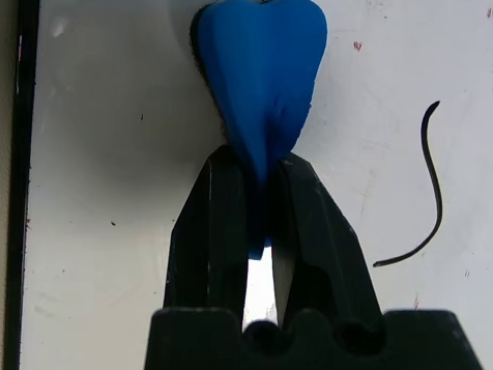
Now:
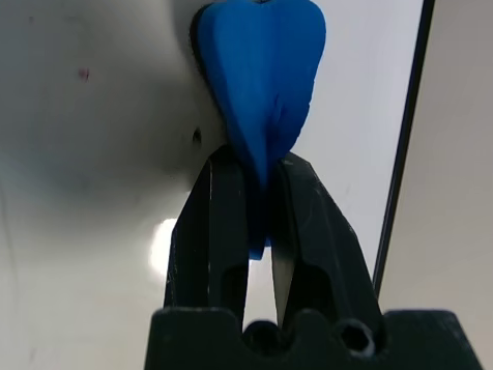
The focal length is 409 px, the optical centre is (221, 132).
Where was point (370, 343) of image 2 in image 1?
on the gripper
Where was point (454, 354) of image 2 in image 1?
on the gripper
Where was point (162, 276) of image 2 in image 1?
hidden
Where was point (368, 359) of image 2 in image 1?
on the gripper
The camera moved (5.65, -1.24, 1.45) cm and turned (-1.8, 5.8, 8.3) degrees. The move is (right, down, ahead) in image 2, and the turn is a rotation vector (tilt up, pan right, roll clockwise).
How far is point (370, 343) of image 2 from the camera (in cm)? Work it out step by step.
In image 1: it moves with the camera, so can't triangulate
Depth ≈ 6.2 cm
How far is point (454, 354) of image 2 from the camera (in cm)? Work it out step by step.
In image 1: it moves with the camera, so can't triangulate
Depth ≈ 6.0 cm
